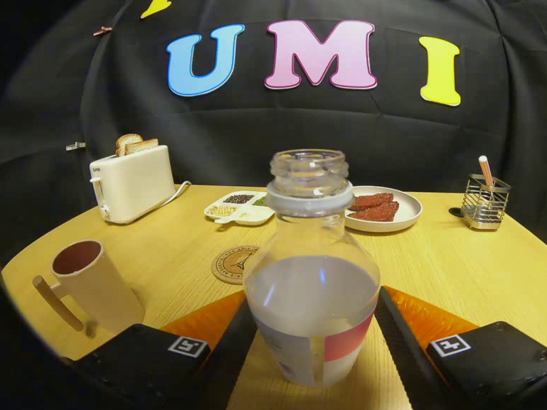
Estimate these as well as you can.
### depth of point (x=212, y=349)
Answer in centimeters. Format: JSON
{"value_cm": 8.1}

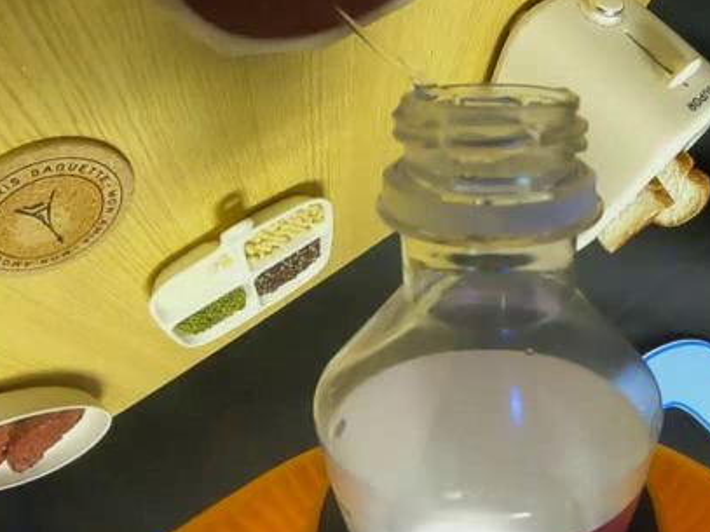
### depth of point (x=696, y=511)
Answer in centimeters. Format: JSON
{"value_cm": 8.8}

